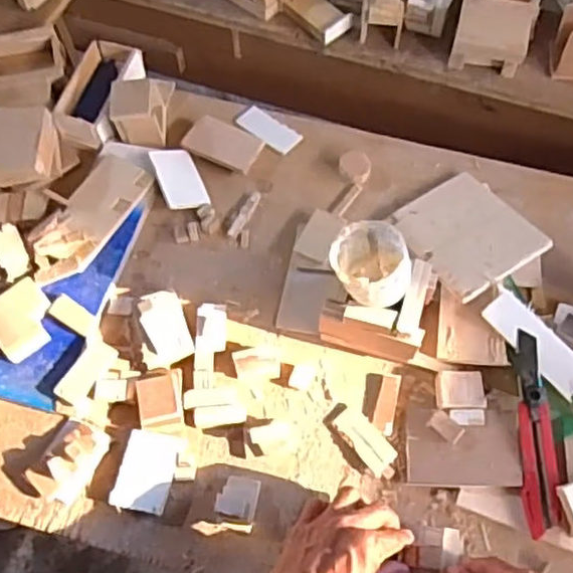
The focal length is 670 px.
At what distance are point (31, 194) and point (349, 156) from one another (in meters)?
0.36

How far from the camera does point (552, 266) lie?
717mm

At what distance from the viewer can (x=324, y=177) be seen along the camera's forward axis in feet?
2.55

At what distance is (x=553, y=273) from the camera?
0.71 metres

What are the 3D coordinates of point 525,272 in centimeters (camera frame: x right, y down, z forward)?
(25.7, -1.4, 70.9)

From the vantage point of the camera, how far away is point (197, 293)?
719 mm

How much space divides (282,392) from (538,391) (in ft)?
0.81

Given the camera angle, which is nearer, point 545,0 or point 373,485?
point 373,485

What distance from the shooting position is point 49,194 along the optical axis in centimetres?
76.1

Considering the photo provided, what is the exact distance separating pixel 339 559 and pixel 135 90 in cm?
54.6

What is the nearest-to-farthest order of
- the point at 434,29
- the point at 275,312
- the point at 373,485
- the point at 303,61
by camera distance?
the point at 373,485, the point at 275,312, the point at 434,29, the point at 303,61

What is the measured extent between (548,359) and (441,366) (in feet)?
0.34

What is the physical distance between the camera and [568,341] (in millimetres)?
654

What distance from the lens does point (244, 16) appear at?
2.837 ft

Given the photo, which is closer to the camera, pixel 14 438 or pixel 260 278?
pixel 14 438

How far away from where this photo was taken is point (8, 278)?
72.3cm

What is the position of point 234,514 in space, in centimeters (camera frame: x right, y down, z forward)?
(-4.6, 20.4, 59.6)

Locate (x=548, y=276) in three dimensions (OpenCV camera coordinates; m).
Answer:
(0.284, -0.010, 0.712)

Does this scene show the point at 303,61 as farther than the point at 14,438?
Yes

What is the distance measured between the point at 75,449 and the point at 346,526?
271 millimetres

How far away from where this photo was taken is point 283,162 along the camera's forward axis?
78.3 cm

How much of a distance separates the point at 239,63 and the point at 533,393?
0.68 metres

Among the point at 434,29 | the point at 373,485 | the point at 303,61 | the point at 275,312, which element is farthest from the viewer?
the point at 303,61
